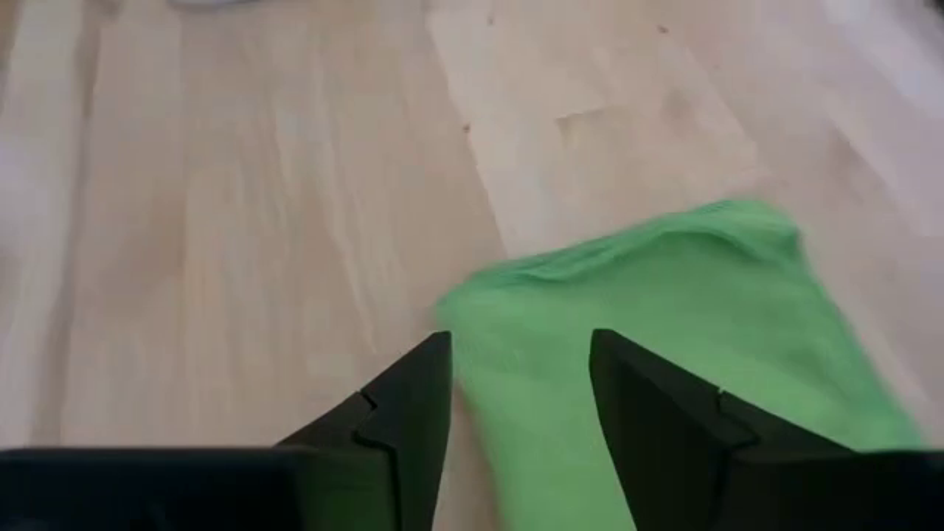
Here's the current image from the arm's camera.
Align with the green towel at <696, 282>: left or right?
Right.
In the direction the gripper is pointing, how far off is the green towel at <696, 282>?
3.7 inches.
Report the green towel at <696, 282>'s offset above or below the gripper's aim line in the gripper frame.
0.9 inches down.
